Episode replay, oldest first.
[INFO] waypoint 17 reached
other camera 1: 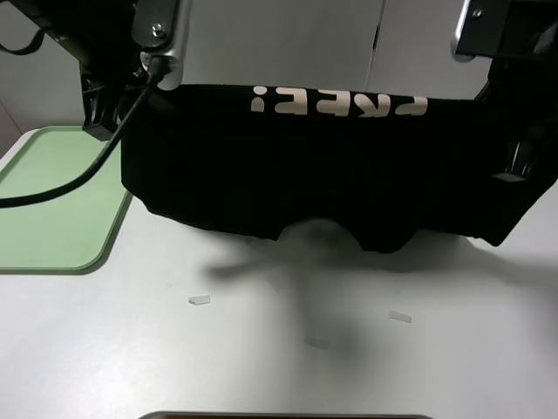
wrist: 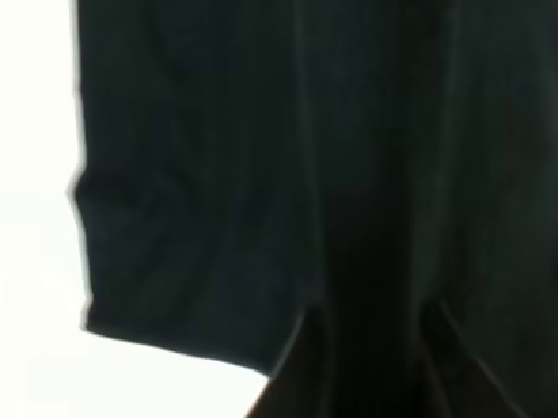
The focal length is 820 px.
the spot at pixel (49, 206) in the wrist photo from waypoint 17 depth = 47.4 cm
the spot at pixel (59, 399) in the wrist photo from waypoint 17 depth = 48.7 cm
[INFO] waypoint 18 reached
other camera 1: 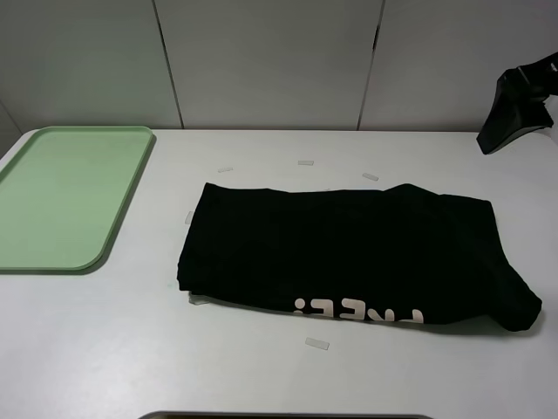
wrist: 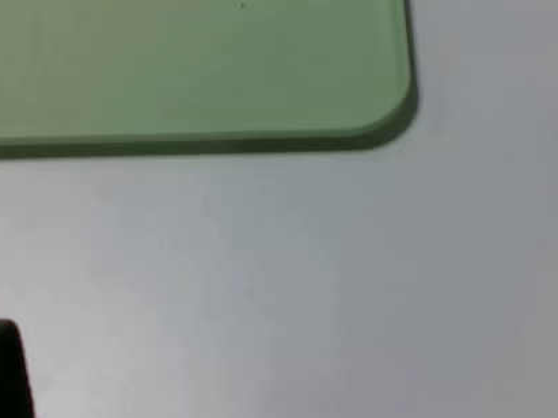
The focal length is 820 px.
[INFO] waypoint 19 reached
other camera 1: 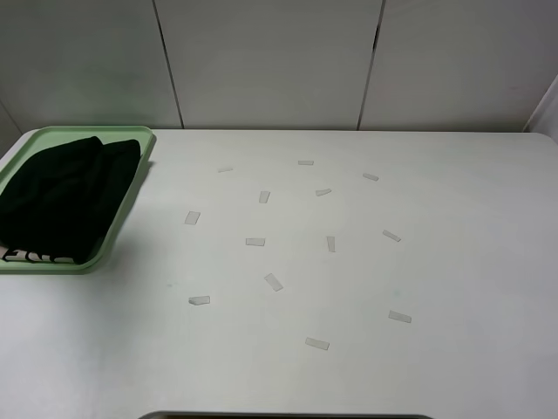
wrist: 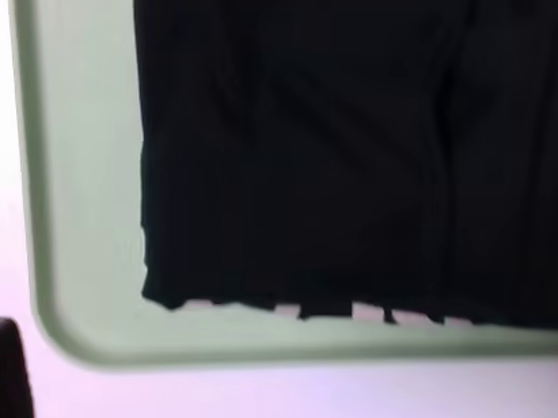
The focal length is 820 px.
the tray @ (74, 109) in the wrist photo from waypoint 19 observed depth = 36.4 cm
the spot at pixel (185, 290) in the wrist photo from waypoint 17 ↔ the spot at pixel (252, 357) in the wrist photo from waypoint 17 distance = 4.8 cm
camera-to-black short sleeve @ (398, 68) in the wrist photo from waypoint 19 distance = 34.8 cm
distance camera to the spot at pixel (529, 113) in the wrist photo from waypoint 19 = 35.1 cm
